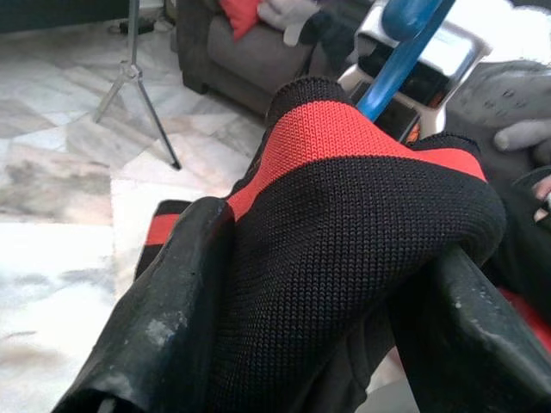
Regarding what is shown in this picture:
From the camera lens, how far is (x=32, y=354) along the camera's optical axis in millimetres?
766

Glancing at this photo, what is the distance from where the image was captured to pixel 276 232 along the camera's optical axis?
0.073m

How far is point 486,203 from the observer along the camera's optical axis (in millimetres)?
69

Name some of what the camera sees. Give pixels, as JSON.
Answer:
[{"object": "red collar band", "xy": [331, 132]}]

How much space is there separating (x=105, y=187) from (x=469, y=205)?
1157 millimetres

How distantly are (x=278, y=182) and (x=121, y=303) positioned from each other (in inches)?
1.55

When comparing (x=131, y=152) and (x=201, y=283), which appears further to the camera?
(x=131, y=152)

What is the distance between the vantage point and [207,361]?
66 mm

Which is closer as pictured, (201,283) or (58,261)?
(201,283)

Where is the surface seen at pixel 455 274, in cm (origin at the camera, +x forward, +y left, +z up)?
(6.5, -3.3, -1.3)

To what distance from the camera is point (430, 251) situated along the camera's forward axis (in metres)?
0.060

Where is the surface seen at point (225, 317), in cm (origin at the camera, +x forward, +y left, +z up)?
(7.3, 1.1, -2.3)

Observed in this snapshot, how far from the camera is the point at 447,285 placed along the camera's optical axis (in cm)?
6.3

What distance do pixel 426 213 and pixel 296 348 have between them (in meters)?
0.033

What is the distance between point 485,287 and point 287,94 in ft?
0.199

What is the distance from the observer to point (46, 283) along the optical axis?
868 millimetres

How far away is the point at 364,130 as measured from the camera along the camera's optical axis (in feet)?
0.246

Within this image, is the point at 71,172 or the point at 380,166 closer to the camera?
the point at 380,166
